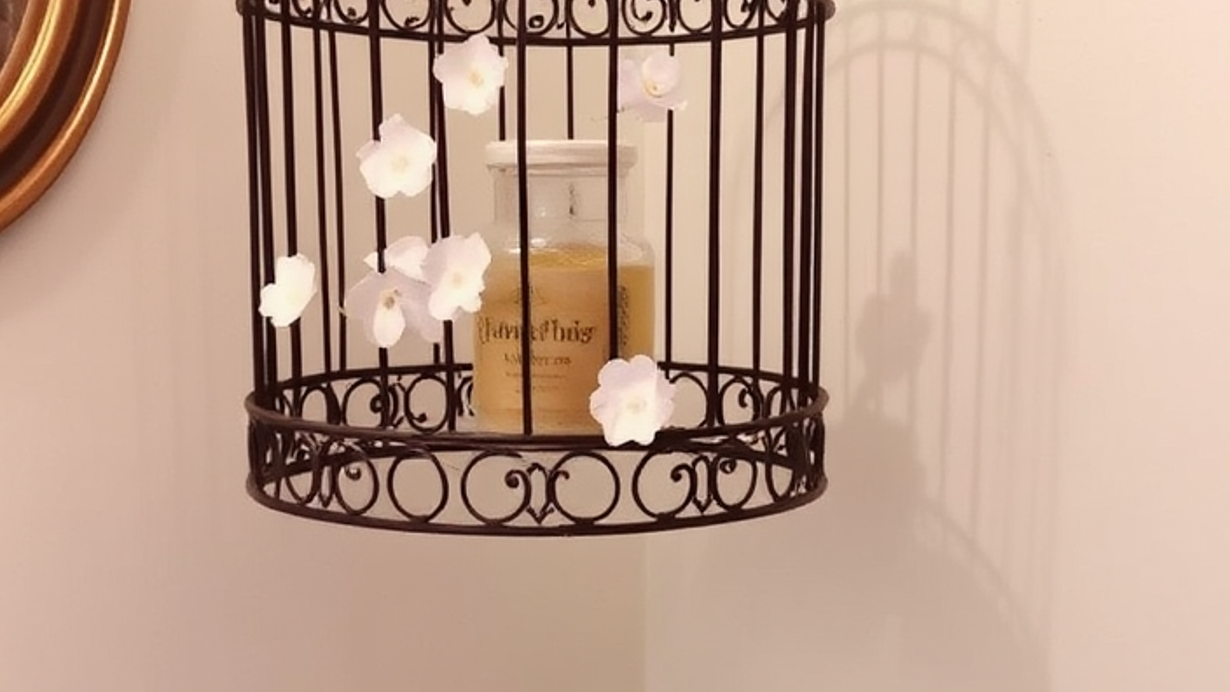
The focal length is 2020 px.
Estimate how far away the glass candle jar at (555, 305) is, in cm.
100.1
